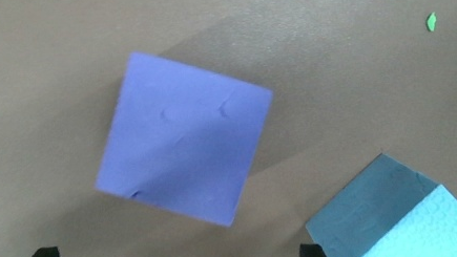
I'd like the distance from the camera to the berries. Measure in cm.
not in the image

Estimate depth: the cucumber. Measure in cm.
not in this picture

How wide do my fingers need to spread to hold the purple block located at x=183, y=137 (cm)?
approximately 6.0 centimetres

